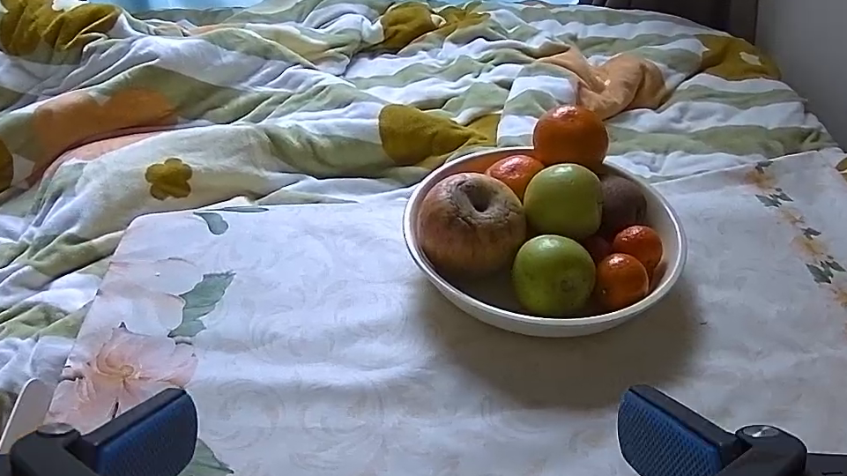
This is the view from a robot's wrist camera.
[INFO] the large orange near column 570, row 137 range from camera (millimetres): 457
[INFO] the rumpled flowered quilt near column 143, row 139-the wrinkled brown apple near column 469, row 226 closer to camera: wrinkled brown apple
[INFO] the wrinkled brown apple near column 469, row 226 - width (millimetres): 73
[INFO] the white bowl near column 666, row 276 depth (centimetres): 39.8
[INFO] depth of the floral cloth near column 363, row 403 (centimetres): 36.7
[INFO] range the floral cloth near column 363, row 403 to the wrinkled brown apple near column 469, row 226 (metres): 0.123
